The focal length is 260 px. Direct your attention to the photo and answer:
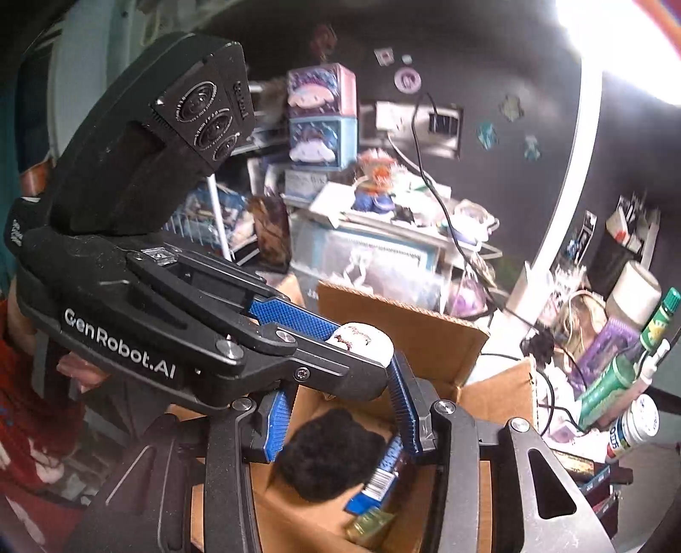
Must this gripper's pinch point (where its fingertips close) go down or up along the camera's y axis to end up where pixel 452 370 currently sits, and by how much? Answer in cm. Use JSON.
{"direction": "down", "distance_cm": 2.7}

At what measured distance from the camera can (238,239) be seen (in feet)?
1.56

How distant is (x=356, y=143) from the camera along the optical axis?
41.6 centimetres

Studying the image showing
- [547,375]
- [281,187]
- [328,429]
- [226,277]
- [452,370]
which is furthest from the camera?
[281,187]

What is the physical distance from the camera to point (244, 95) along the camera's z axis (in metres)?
0.09

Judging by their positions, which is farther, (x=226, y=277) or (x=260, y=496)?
(x=260, y=496)

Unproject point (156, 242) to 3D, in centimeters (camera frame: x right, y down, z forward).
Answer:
(-8.7, -2.3, 10.1)

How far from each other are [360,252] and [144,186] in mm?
316

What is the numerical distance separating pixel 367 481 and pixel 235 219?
0.47 m

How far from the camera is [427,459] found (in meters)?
0.07

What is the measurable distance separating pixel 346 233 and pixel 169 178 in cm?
30.8

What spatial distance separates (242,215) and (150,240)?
398 mm

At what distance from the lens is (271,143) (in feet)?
1.51

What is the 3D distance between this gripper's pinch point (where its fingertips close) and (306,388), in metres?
0.13

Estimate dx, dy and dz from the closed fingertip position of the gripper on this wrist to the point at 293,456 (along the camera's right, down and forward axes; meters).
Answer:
(-0.042, 0.112, 0.069)

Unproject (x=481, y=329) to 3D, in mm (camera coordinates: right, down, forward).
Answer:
(94, 26, 155)

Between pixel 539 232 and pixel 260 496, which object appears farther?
pixel 539 232

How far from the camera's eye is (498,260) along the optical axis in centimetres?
43.9

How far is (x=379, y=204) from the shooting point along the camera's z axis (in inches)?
14.15

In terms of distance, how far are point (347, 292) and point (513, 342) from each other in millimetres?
224

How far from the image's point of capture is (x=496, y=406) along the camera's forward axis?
142mm

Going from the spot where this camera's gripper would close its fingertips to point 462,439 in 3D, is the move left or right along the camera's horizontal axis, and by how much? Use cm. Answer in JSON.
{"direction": "right", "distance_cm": 3.4}

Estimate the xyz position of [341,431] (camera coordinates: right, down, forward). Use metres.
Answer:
(0.001, 0.133, 0.221)

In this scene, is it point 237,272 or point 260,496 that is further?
point 260,496

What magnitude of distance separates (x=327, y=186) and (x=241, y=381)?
35.9 centimetres

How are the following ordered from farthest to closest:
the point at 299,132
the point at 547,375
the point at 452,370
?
the point at 299,132, the point at 547,375, the point at 452,370

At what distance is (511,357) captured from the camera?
0.815 ft
